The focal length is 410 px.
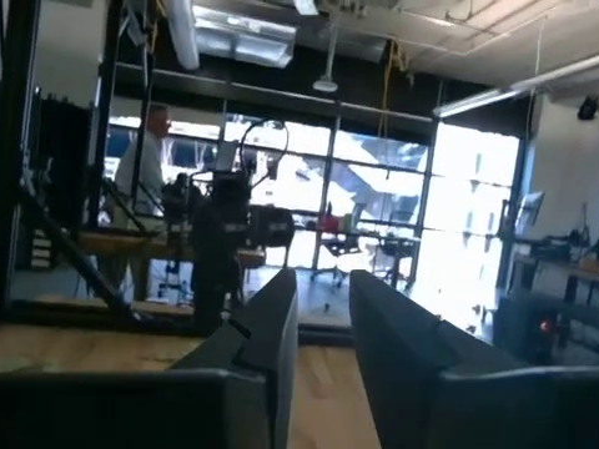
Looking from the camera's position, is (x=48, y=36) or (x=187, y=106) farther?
(x=187, y=106)

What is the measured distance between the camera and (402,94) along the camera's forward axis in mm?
5101

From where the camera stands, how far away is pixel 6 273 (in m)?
0.67

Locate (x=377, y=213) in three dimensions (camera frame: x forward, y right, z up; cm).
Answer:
(501.3, 95.5, 13.0)

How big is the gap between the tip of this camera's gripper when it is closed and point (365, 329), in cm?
2.1

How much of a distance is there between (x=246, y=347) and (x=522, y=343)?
12.727 feet

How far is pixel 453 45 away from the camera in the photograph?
4554 millimetres

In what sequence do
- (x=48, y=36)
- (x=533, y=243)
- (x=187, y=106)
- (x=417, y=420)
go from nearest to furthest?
(x=417, y=420) < (x=48, y=36) < (x=533, y=243) < (x=187, y=106)

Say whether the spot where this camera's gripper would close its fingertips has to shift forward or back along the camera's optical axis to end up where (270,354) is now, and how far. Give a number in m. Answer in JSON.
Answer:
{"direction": "back", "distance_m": 0.045}

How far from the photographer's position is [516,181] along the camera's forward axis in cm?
485.9

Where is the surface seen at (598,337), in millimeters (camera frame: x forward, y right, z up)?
(3332, 2447, -925)

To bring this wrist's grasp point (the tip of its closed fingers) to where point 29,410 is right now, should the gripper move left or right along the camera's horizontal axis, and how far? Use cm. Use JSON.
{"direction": "left", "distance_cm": 3.3}

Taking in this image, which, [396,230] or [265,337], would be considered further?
[396,230]

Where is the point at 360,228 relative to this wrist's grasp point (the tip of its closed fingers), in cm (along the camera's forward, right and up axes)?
(486.5, 72.6, -3.5)

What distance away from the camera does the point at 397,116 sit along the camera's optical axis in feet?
16.72

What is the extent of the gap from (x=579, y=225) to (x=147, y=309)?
5043mm

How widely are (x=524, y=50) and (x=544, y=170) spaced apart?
53.44 inches

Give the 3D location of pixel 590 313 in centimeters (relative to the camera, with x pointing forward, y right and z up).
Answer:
(315.4, 225.9, -69.2)

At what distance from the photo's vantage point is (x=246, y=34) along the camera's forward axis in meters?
4.45

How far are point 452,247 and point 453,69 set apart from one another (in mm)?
2187

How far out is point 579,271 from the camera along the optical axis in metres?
3.51

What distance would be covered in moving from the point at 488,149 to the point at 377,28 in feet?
6.57

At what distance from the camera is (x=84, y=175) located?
9.049 feet

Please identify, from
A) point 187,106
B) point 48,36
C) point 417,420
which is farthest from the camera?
point 187,106

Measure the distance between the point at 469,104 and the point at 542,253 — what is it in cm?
205.1

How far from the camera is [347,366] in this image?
2.328 feet

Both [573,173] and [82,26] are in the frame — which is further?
[573,173]
